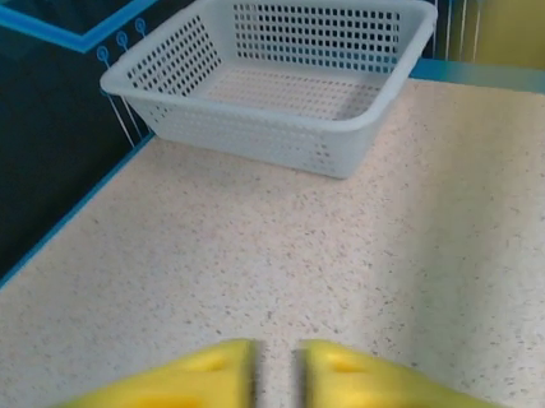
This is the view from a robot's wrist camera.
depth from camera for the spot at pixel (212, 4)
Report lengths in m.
0.712 m

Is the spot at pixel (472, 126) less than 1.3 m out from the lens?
yes

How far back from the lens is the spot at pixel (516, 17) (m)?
0.608 m

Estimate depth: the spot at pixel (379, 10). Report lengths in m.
0.609 m

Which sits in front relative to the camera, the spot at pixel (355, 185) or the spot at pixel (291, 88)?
the spot at pixel (355, 185)

